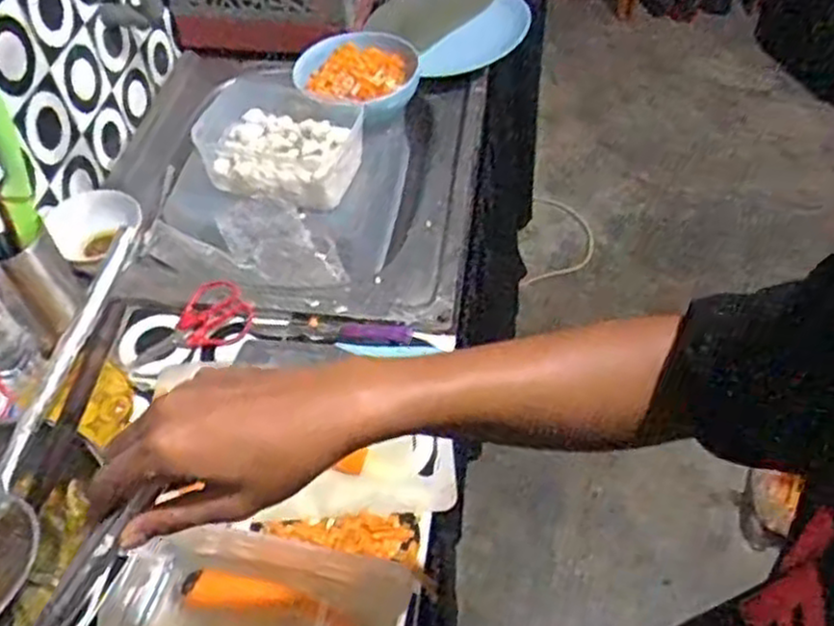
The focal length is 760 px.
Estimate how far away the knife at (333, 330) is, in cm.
91.0
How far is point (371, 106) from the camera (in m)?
1.081
